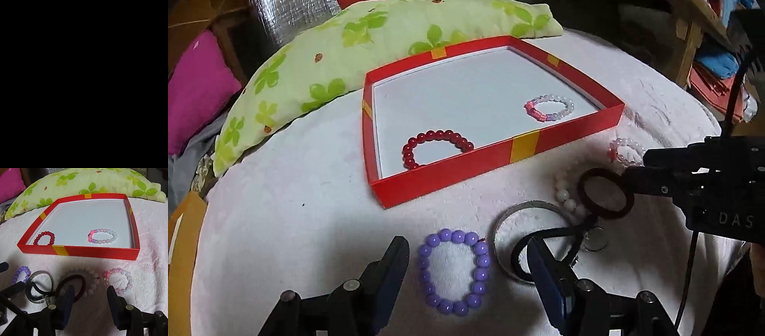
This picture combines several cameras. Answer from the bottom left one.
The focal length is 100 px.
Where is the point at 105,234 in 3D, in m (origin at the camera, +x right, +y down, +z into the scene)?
(0.046, -0.038, 0.215)

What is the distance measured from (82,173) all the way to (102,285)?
18.78 inches

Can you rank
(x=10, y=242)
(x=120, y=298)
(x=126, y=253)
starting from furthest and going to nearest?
(x=10, y=242), (x=126, y=253), (x=120, y=298)

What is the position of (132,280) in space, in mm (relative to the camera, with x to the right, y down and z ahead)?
(75, 42, 142)

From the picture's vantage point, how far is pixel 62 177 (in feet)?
1.306

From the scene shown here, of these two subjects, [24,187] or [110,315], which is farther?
[24,187]

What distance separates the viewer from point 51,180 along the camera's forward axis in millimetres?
409

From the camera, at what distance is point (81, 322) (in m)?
0.120

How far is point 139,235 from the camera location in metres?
0.211

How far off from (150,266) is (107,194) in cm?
29.3

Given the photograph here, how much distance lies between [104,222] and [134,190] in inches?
9.51

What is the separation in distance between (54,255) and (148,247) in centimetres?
19.7

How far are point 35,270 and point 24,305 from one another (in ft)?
0.257

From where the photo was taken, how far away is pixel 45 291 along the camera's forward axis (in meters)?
0.161

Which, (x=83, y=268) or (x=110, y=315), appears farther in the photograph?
(x=83, y=268)

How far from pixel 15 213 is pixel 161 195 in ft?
2.479

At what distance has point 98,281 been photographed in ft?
0.506

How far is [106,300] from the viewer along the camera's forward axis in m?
0.133

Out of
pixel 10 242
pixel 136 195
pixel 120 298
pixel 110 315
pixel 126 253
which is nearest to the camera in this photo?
pixel 120 298

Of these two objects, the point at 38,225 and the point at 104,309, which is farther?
the point at 38,225

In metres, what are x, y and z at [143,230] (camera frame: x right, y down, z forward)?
(0.145, -0.056, 0.218)

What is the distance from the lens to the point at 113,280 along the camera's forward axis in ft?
0.495

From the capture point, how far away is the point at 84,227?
245 mm
